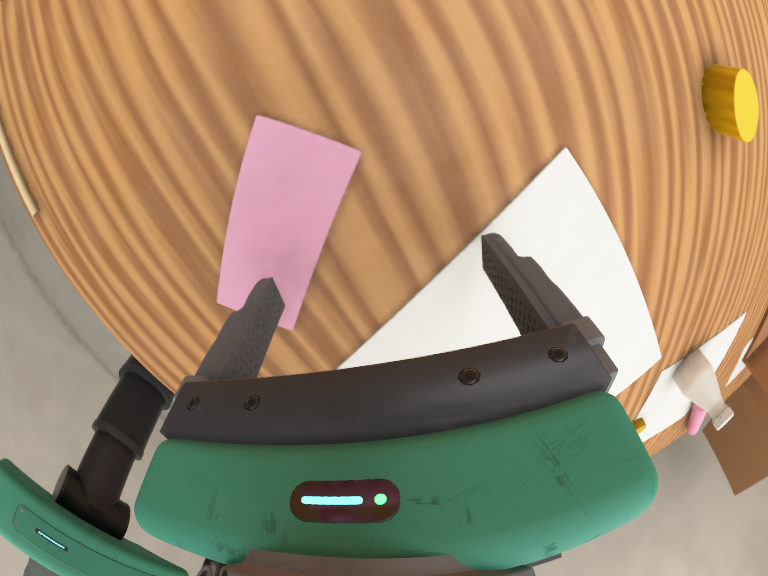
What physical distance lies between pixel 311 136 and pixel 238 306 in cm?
12.4

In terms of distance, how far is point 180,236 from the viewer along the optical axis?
6.34 inches

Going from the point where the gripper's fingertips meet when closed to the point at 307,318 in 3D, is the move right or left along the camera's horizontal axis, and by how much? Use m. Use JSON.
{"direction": "left", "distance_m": 0.049}

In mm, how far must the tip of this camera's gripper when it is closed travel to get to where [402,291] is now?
41

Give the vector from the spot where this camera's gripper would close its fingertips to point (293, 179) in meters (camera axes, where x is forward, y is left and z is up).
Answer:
(-0.008, 0.044, 0.049)

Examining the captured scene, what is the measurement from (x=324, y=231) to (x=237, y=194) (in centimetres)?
5.5

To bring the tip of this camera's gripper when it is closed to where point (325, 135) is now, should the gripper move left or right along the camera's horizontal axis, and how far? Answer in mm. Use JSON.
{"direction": "left", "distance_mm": 26}

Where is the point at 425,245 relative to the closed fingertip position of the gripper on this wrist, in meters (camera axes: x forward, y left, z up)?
(0.018, -0.028, 0.016)

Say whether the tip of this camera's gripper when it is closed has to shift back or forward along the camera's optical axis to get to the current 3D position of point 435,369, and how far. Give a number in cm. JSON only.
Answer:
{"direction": "back", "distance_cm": 9.1}

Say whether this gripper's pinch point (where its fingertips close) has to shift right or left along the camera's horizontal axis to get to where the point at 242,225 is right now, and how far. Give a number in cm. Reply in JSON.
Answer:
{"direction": "left", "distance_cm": 7.9}

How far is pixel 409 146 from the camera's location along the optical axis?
13.9cm

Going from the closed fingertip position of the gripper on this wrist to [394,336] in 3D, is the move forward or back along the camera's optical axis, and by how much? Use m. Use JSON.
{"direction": "forward", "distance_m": 0.053}

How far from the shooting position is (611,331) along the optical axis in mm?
215

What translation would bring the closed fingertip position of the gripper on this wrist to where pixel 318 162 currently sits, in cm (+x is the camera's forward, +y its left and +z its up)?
(-1.3, 3.0, 5.6)

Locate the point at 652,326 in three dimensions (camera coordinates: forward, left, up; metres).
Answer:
(0.216, -0.278, -0.040)

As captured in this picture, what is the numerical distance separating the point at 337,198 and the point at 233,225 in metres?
0.065

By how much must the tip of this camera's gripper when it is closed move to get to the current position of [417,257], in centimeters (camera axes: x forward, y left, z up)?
(2.3, -2.4, 1.0)

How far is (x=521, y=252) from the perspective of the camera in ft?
0.560

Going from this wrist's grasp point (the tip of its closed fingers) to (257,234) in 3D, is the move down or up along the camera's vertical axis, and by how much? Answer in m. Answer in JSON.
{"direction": "up", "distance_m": 0.023}

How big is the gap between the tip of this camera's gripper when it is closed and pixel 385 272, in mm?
28
